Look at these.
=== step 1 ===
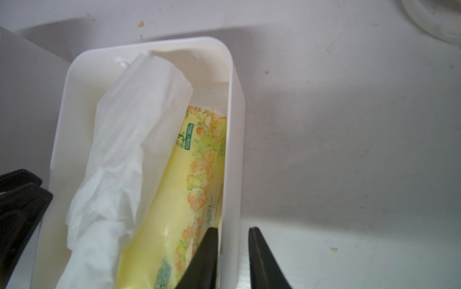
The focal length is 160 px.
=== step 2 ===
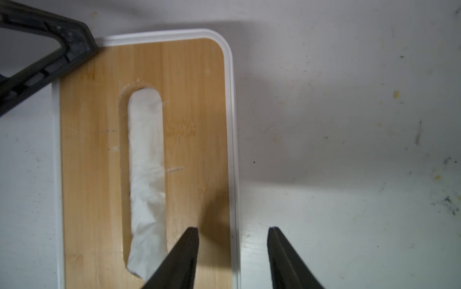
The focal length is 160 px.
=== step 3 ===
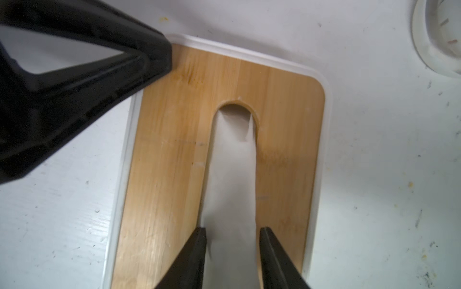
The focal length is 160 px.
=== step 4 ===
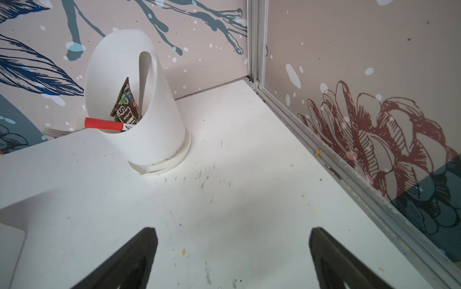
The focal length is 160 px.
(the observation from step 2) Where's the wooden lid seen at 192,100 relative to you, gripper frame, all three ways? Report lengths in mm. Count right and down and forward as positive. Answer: (-26, -64, +43)
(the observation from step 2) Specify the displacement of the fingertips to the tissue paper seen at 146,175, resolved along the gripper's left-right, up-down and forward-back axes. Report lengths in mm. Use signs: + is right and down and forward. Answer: (-62, -16, +32)
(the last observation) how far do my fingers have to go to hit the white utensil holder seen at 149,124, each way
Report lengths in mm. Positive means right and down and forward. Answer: (-113, -10, +146)
